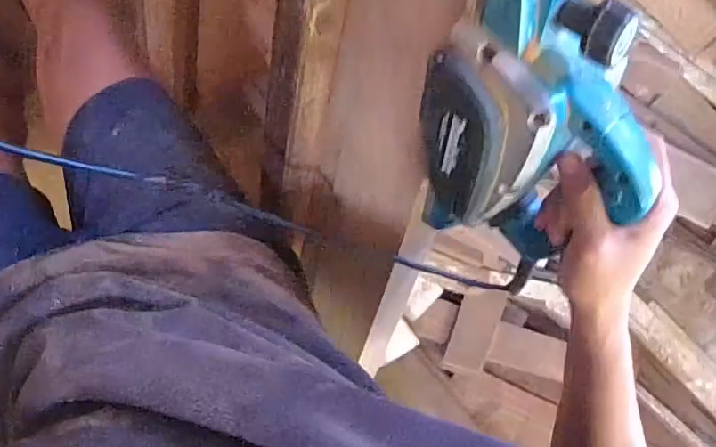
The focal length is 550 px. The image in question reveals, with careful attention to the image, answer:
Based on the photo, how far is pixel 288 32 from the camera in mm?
448

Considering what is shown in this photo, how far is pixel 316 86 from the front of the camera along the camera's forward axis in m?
0.479

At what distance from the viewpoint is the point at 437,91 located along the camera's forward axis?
33.1cm

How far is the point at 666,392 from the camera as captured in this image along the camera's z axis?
69.05 inches

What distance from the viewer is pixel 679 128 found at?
117.9 centimetres

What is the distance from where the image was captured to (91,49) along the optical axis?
459mm

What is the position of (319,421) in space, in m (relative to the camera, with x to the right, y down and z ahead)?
(-0.020, 0.107, 0.279)

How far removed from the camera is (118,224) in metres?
0.451

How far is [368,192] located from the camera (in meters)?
0.488

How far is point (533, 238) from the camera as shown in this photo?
1.409ft
